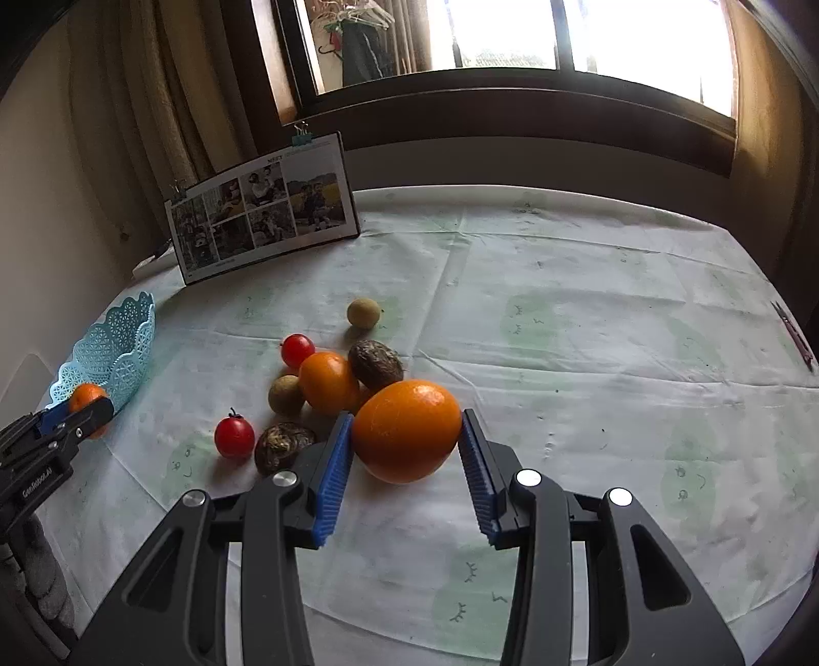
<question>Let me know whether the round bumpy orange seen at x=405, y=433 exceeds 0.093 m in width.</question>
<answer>Nope.</answer>
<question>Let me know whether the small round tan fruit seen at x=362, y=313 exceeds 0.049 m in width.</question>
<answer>Nope.</answer>
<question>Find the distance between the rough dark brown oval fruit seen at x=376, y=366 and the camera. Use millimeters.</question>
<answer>183 mm.</answer>
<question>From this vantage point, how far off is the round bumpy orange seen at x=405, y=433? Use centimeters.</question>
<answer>9.9 cm.</answer>
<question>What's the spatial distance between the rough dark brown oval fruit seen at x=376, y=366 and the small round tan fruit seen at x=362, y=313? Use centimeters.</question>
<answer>7.4 cm.</answer>
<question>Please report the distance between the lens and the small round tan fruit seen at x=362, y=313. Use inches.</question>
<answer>9.7 in.</answer>
